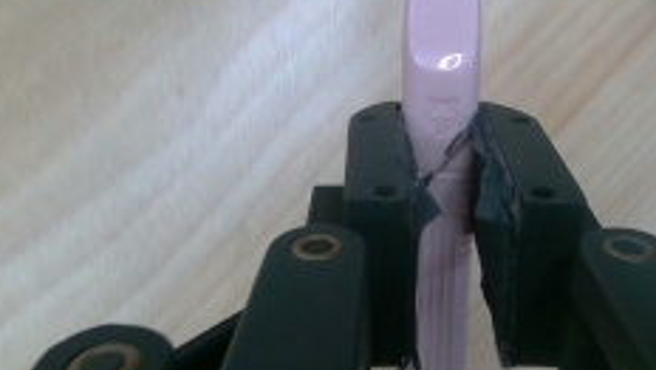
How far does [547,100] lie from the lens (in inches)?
6.23

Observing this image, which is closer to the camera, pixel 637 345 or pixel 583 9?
pixel 637 345

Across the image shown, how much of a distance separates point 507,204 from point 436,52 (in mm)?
25

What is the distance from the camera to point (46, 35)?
0.162 meters

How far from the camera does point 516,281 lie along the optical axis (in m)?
0.080

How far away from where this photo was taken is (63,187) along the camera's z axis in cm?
16.1

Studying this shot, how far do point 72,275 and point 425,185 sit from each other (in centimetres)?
10.3

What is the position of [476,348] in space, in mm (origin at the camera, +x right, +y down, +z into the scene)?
(39, 42, 157)

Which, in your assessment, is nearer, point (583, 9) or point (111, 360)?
point (111, 360)

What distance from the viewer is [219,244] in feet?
0.523

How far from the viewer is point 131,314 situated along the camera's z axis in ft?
0.523

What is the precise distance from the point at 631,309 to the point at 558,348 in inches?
0.87

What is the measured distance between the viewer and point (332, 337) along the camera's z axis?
6.1 cm

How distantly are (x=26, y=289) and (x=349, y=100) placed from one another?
0.092 meters

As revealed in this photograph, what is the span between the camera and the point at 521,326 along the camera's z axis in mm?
82

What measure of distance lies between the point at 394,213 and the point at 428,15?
0.103ft

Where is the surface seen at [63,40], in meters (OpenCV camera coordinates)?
(-0.066, -0.037, 0.162)

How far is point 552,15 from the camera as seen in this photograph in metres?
0.159

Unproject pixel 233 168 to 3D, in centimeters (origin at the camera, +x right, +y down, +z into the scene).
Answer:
(-2.3, -0.4, 16.0)

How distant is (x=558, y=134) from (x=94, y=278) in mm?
124

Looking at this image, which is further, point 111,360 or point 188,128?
point 188,128
